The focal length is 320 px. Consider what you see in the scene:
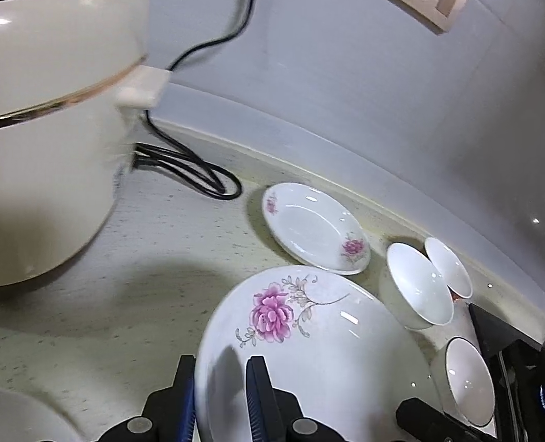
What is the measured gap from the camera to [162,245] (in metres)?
0.288

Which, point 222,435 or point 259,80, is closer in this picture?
point 222,435

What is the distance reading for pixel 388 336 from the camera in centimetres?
17.5

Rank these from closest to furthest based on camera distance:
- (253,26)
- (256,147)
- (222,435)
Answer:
(222,435), (253,26), (256,147)

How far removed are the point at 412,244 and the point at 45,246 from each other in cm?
49.0

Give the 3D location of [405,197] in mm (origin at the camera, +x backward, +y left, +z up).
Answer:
(-454, -201, 41)

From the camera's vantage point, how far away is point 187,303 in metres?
0.253

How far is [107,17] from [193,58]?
222 millimetres

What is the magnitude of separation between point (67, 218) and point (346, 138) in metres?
0.339

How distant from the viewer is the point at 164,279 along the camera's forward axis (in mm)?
261

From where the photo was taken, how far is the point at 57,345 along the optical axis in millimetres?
177

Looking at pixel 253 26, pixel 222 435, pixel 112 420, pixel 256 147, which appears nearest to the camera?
pixel 222 435

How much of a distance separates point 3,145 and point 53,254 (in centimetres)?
9.0

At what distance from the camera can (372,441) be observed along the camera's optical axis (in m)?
0.134

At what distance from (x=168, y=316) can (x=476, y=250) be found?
0.539 meters

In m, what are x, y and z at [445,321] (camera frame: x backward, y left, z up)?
(-0.308, -0.198, -0.101)

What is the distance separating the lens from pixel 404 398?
0.504 ft

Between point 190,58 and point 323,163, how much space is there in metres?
0.217

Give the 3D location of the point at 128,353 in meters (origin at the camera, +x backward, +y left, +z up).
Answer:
(-0.199, 0.103, -0.094)

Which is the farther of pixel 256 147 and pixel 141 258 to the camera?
pixel 256 147

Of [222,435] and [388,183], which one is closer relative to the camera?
[222,435]

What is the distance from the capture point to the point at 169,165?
0.379 metres

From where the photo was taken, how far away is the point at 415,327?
31.3cm
